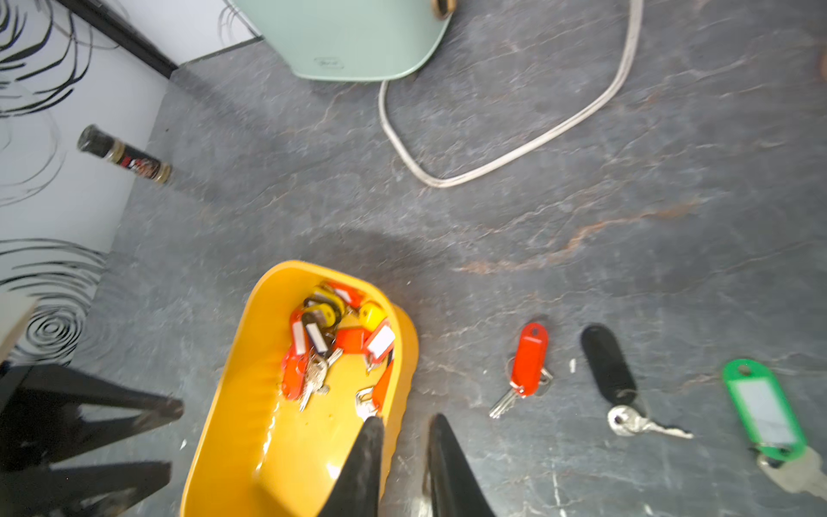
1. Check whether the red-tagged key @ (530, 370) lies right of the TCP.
yes
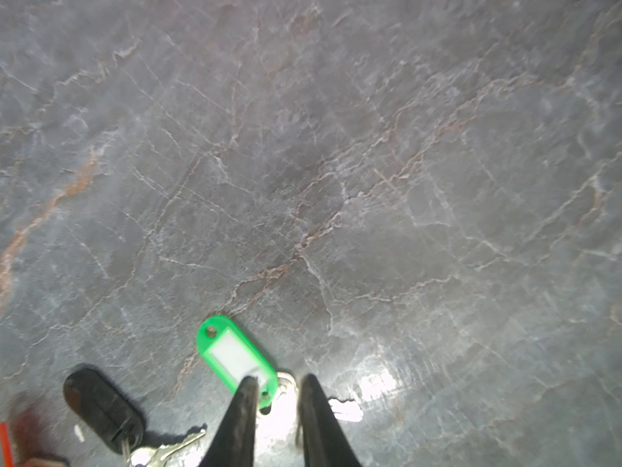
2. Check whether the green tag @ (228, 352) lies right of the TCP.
no
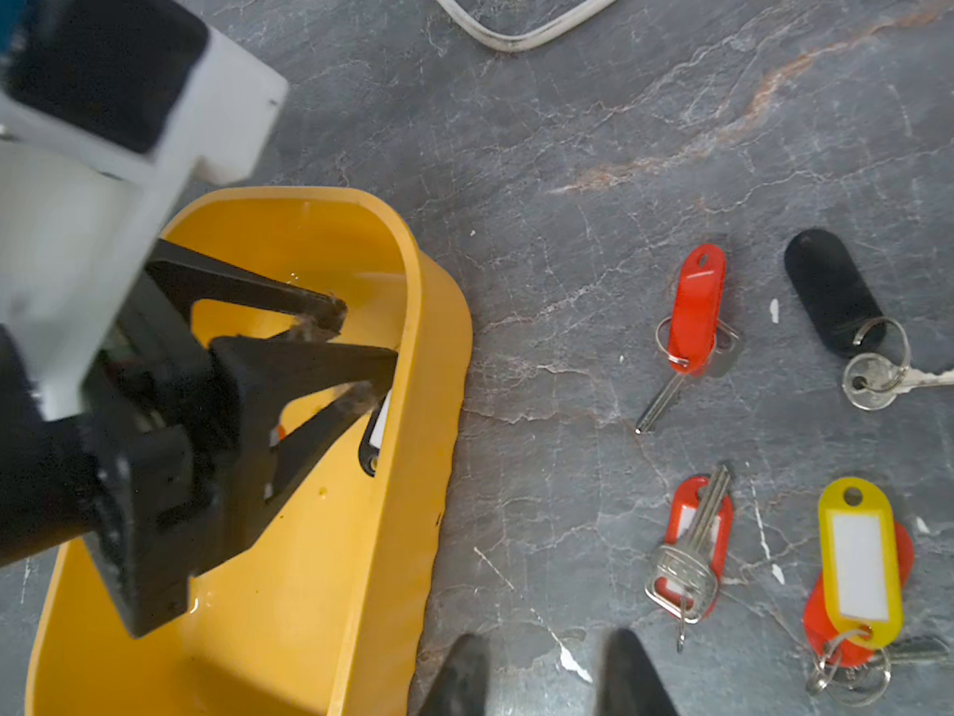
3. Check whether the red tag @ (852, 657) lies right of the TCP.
yes
